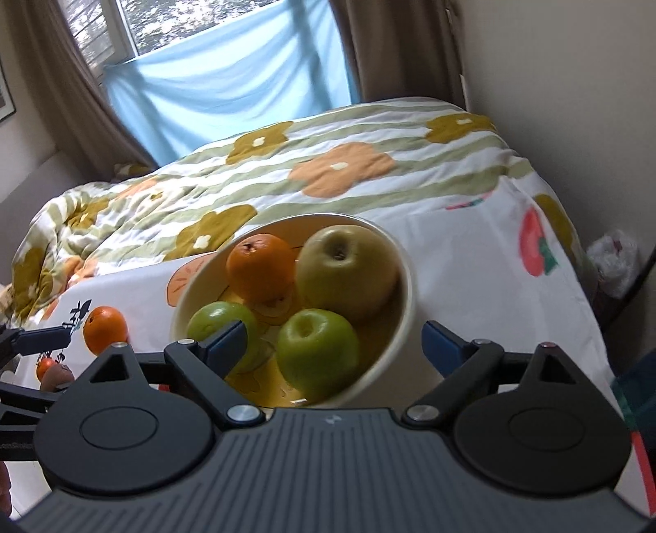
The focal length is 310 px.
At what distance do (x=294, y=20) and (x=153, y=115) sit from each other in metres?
0.914

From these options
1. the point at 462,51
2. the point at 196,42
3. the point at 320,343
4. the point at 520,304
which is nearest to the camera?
the point at 320,343

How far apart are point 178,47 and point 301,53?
2.138 ft

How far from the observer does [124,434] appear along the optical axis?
4.2cm

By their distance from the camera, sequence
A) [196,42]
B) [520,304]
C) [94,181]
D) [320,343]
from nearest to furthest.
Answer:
[320,343]
[520,304]
[196,42]
[94,181]

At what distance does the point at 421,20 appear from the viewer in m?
0.997

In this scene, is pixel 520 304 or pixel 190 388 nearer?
pixel 190 388

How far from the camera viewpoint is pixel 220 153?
3.812 feet

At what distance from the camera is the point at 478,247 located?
0.254m

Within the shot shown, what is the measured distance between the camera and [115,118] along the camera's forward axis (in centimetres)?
126.2

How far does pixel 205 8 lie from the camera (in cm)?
104.4

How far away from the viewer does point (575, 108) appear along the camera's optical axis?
517 millimetres

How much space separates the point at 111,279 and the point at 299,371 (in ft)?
1.256

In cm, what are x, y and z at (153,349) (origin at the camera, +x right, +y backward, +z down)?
(-18.0, -25.9, 9.7)

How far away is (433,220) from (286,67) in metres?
1.376

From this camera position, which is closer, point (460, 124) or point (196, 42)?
point (460, 124)

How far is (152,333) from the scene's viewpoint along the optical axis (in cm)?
27.5

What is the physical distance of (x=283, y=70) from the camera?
1.309 m

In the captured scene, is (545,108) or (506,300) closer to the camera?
(506,300)

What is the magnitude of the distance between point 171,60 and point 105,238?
38.46 inches

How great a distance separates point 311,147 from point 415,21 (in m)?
0.788

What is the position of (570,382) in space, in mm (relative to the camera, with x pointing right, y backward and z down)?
(66, -59, 36)

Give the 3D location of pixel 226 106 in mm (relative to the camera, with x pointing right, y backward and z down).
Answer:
(-547, -1399, -766)
